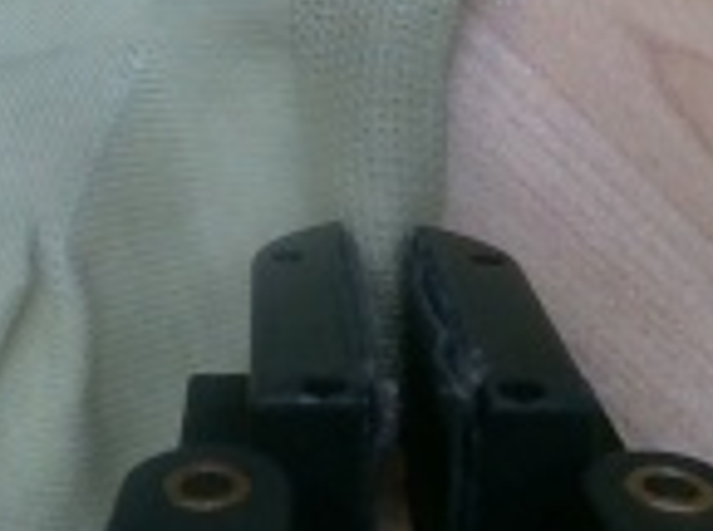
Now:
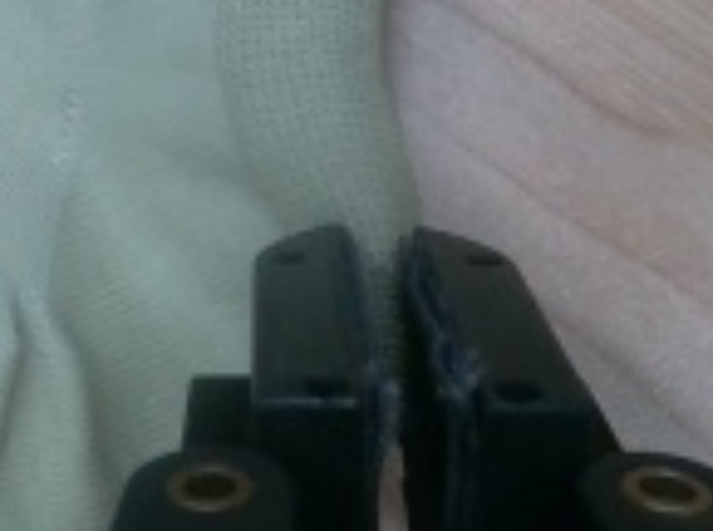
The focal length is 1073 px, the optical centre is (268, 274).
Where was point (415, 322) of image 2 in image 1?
on the gripper
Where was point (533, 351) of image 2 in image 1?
on the gripper
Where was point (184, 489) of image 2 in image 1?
on the gripper
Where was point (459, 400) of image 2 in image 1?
on the gripper
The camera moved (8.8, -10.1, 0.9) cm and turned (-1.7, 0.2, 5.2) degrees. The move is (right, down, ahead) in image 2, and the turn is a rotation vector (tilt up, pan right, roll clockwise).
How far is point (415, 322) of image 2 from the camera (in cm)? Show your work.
In image 1: it moves with the camera, so can't triangulate
Depth by eye ≈ 9.0 cm
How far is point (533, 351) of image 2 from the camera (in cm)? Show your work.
In image 1: it moves with the camera, so can't triangulate
Depth by eye ≈ 8.2 cm
